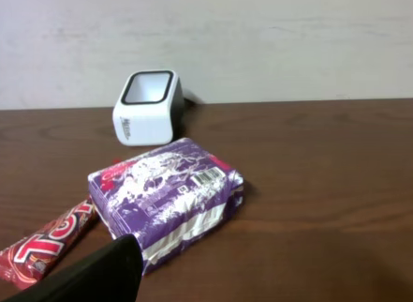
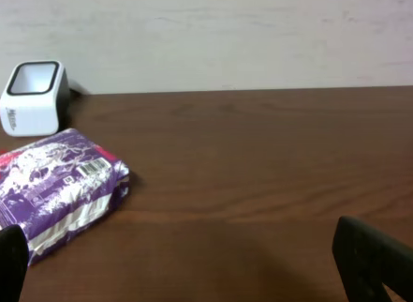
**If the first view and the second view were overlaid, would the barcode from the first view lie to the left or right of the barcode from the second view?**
Right

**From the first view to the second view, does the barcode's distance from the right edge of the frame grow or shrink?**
Grow

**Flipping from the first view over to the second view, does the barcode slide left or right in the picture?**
Left

